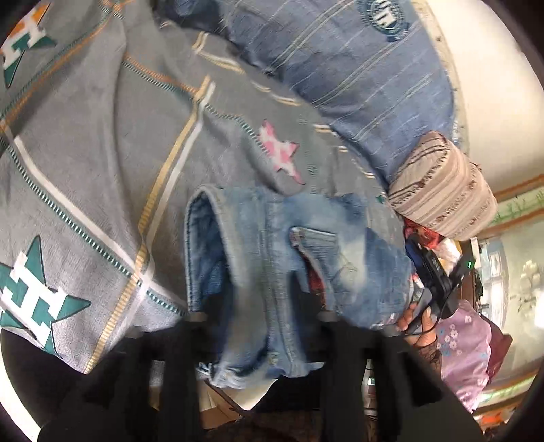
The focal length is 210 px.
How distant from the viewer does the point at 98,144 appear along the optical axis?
11.6 centimetres

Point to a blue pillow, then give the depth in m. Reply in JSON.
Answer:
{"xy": [357, 68], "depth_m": 0.353}

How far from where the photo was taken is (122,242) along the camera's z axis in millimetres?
121

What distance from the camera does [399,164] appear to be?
0.572 meters

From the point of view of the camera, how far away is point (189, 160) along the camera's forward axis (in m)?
0.179

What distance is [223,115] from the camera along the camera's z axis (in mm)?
224

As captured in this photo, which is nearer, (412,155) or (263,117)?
(263,117)

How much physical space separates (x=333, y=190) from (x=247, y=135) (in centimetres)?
17.0

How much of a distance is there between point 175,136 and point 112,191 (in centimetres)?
8.0

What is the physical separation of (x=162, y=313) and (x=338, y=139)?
449 millimetres

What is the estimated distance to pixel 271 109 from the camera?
29.3cm

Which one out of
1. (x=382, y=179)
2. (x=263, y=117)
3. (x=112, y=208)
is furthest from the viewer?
(x=382, y=179)

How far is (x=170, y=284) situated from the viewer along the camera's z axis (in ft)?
0.463

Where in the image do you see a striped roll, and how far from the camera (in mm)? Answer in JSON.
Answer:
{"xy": [439, 190], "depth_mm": 478}

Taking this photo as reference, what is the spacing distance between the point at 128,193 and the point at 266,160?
0.553ft

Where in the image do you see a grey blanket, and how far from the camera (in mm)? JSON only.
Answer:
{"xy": [102, 153], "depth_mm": 118}

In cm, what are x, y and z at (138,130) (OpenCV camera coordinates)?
(-10.5, -7.9, 14.1)

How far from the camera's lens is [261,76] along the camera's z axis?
31.8 centimetres

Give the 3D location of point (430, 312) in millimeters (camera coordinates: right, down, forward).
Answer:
(236, 125, 204)

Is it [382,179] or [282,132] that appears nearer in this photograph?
[282,132]
